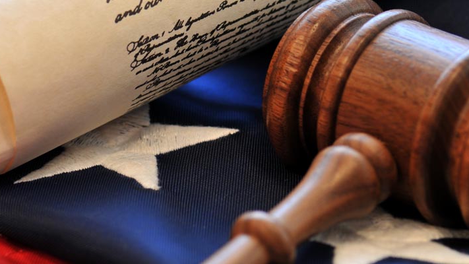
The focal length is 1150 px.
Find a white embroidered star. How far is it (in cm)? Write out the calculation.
Pixel: (127, 148)
Edge pixels: (16, 181), (236, 129)
Span in the image = √((236 − 16)² + (181 − 129)²) = 226 px
True span ≈ 5.2 cm
Distance from the camera = focal length × true span ÷ span in the image = 1150 × 5.2 ÷ 226 = 26.5 cm
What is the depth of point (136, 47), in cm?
24.8
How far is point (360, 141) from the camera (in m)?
0.222
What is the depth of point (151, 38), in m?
0.249
